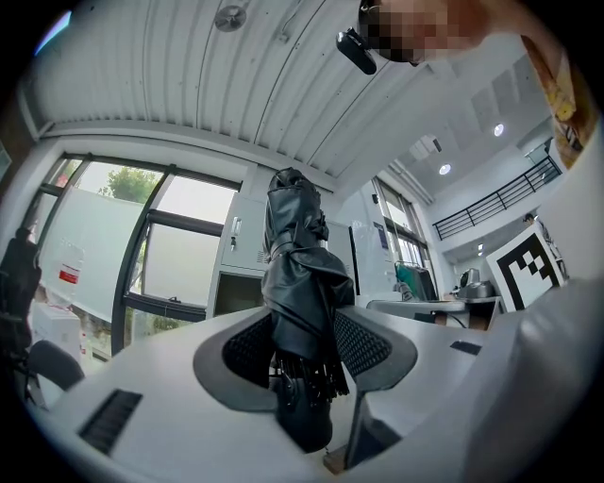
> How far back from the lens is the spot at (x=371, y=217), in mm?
2388 mm
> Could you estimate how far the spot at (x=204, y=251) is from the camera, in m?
1.290 m
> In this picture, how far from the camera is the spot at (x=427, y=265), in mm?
3883 mm
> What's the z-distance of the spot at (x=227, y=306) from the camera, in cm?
88.9 cm
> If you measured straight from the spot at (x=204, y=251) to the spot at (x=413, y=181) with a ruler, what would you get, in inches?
250.3 in
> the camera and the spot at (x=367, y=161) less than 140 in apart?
yes
